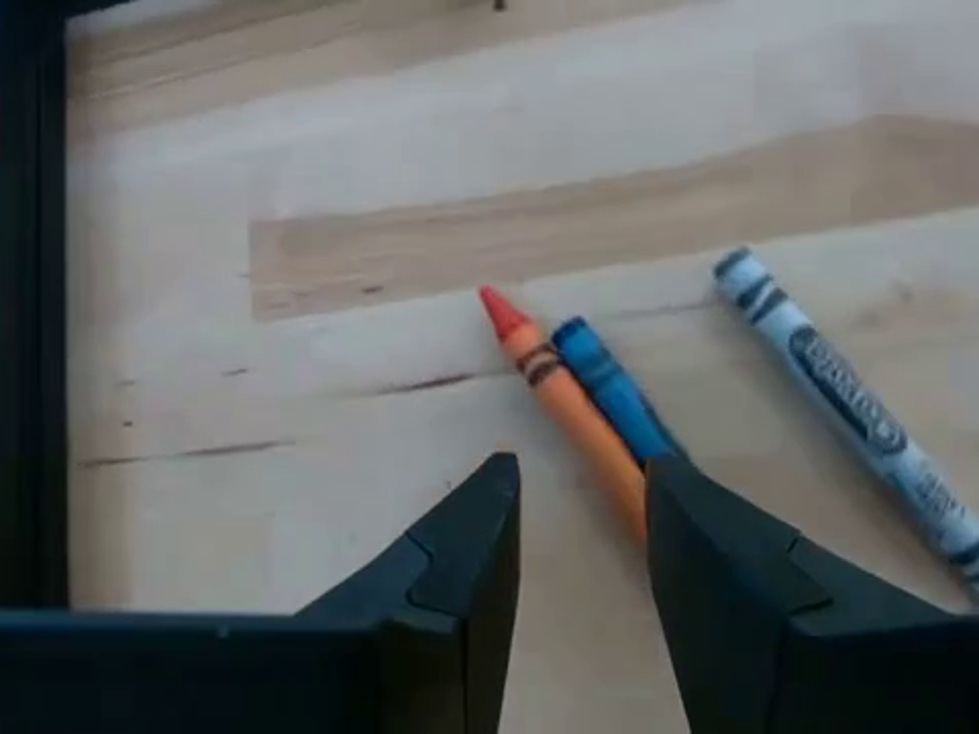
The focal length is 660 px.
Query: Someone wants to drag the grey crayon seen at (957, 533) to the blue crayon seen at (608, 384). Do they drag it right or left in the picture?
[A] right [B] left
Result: B
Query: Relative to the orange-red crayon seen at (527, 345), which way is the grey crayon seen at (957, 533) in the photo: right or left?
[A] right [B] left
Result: A
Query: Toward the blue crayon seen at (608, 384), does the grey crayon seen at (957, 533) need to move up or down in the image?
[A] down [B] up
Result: B
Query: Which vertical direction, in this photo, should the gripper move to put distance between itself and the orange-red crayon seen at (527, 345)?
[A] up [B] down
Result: B
